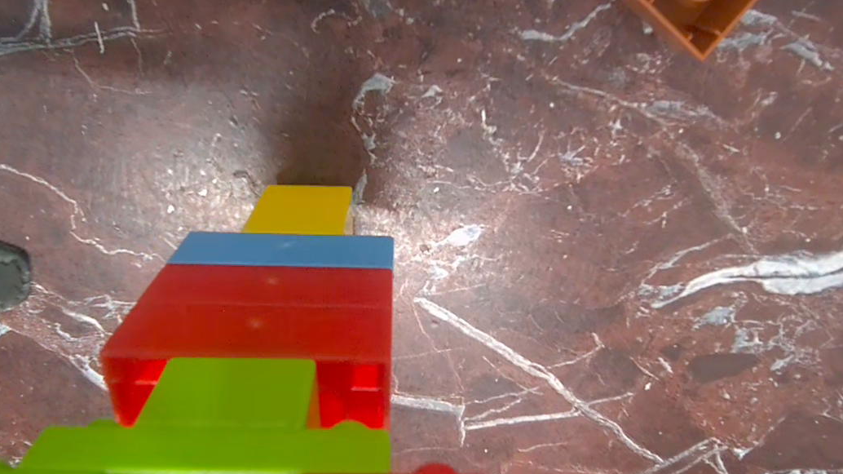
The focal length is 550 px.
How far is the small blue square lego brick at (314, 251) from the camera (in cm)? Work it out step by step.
Real size ≈ 6.1 cm
Edge pixels: (178, 248), (393, 253)
Size in the image = √((393 − 178)² + (253 − 248)²) = 215 px
Depth = focal length × real size / size in the image = 550 × 6.1 / 215 = 15.6 cm
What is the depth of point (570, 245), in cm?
21.7
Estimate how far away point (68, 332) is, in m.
0.240
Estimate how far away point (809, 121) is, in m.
0.194
